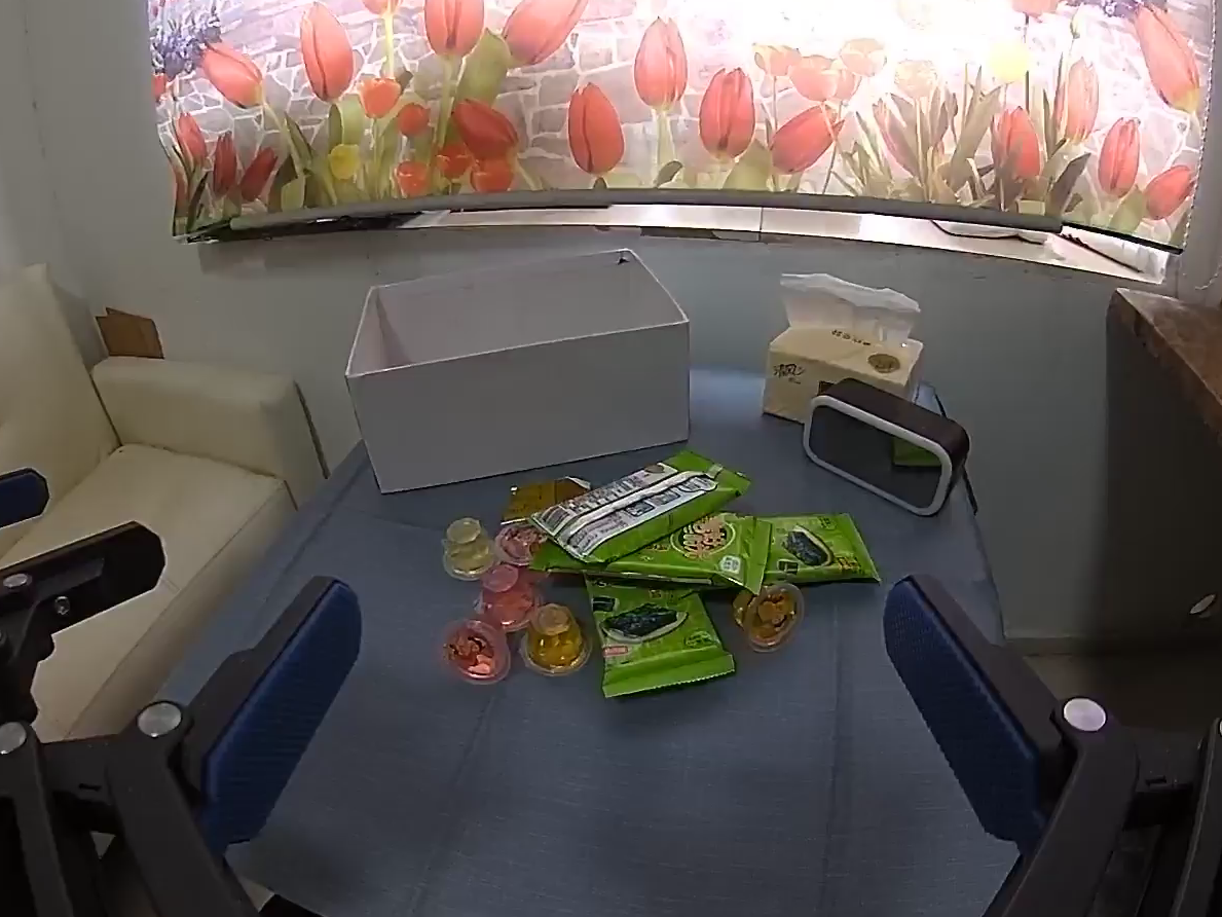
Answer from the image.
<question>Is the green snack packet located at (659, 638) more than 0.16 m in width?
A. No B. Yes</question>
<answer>A</answer>
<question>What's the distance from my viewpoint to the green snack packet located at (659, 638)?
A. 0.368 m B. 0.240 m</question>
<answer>A</answer>
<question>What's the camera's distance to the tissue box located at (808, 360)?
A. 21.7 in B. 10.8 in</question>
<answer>A</answer>
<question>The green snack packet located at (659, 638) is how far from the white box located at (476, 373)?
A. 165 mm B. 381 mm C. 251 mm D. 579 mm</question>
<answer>C</answer>
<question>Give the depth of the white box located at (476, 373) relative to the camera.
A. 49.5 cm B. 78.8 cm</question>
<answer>A</answer>
